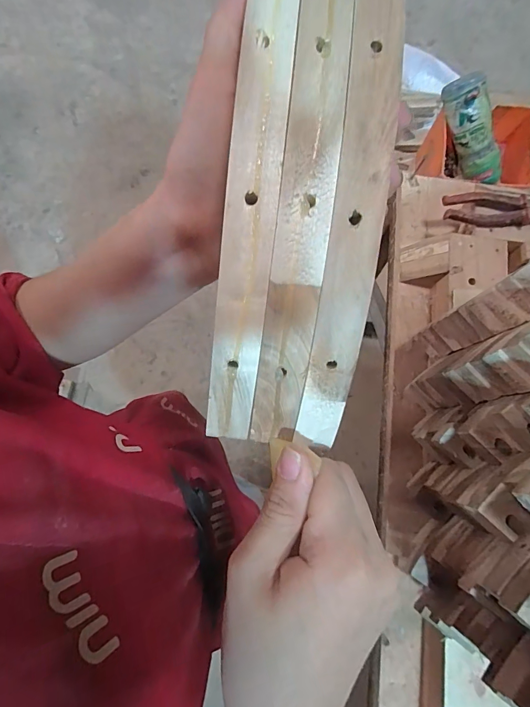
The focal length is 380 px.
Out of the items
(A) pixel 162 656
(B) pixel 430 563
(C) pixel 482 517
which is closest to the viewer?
(A) pixel 162 656

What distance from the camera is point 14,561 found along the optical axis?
18.9 cm

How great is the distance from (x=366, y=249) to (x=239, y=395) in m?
0.08

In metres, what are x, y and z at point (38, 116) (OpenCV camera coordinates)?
(-0.934, -0.974, 1.579)

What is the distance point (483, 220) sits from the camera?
0.54 meters

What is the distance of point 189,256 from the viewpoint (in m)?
0.18

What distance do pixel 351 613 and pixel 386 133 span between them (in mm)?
174

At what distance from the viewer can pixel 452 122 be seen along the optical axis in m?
0.62

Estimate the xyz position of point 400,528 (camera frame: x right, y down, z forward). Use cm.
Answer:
(16.7, 21.6, 47.2)

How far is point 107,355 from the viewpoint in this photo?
4.487ft

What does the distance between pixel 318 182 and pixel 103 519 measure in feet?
0.81

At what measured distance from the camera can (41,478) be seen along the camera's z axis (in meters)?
0.22

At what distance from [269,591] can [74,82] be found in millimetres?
2142

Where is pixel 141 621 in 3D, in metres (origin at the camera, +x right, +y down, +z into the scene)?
(-0.079, 0.171, 0.244)

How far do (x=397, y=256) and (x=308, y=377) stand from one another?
0.48 m

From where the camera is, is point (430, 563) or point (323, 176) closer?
point (323, 176)

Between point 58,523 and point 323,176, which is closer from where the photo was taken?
point 323,176

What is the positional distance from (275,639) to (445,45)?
2.32m

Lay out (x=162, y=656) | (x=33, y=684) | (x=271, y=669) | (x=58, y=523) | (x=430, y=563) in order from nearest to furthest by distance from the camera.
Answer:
1. (x=271, y=669)
2. (x=33, y=684)
3. (x=58, y=523)
4. (x=162, y=656)
5. (x=430, y=563)

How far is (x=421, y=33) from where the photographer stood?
69.93 inches

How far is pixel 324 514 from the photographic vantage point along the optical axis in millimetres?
151

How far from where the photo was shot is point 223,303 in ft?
0.48

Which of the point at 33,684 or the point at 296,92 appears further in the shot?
the point at 33,684
